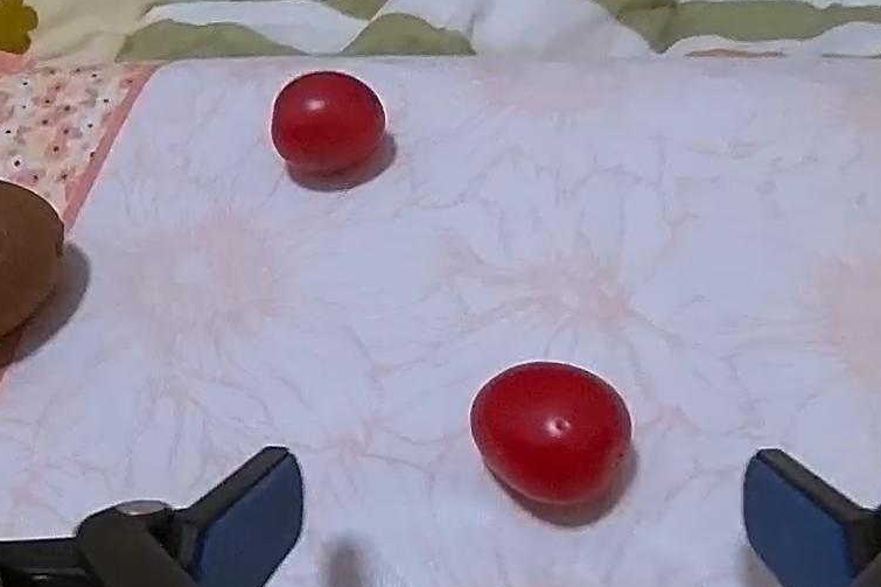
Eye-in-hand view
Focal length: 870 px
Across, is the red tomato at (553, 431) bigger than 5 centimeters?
no
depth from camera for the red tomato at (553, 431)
Close to 17.4 centimeters.
